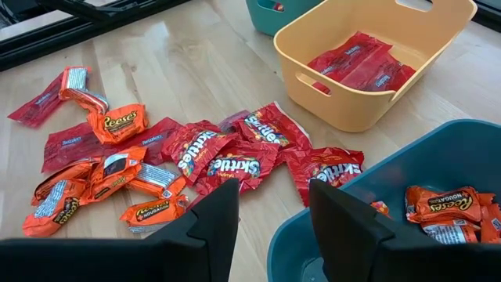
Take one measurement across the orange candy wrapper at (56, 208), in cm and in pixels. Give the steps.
Real size ≈ 3.2 cm
Opposite edges: (45, 199), (68, 219)
Apparent size = sqrt((68 - 45)^2 + (219 - 199)^2) = 30 px
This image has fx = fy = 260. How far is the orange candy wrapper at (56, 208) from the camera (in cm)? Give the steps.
Distance = focal length * real size / apparent size = 260 * 3.2 / 30 = 27.7 cm
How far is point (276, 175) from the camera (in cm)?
27.3
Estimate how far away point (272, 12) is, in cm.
36.8
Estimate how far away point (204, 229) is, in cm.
6.2
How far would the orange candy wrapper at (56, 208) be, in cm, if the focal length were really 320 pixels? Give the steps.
Distance = focal length * real size / apparent size = 320 * 3.2 / 30 = 34.1 cm
